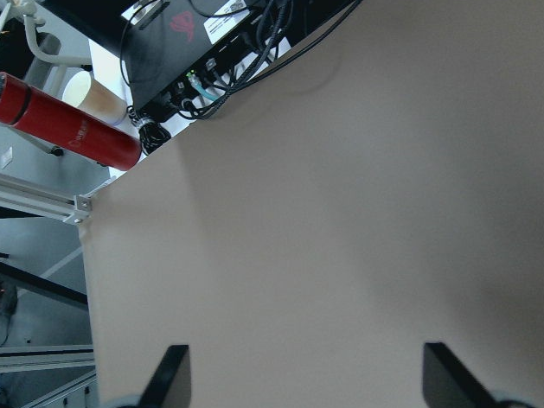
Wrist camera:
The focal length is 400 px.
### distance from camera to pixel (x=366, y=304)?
34.9 cm

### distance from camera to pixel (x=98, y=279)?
57.9 cm

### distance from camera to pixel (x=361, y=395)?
32.8 cm

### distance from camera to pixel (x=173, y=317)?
47.4 cm

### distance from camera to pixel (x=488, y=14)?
37.8 cm

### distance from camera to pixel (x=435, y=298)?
32.0 cm

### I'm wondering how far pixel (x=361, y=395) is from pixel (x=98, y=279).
41.2 cm

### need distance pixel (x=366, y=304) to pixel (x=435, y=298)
5.8 cm

